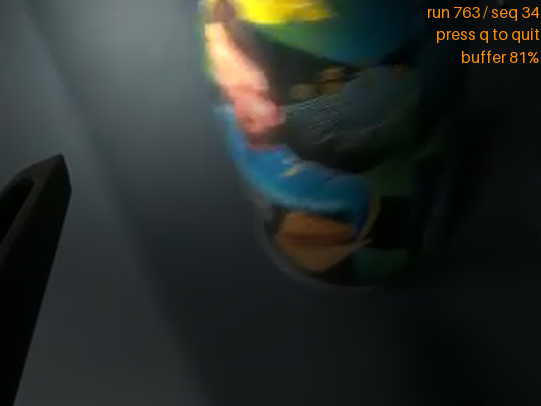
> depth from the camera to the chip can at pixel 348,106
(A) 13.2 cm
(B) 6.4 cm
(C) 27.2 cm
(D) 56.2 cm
(A) 13.2 cm
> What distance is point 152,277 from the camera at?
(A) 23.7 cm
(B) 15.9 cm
(A) 23.7 cm
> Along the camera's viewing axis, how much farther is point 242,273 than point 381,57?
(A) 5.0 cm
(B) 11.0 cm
(B) 11.0 cm
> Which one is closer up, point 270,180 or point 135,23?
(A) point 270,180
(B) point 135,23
(A) point 270,180
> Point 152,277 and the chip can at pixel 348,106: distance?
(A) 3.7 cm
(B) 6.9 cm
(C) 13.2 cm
(C) 13.2 cm
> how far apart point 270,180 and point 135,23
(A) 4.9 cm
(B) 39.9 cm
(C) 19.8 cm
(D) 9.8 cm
(C) 19.8 cm
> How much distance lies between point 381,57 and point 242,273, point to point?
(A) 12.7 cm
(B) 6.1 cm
(A) 12.7 cm
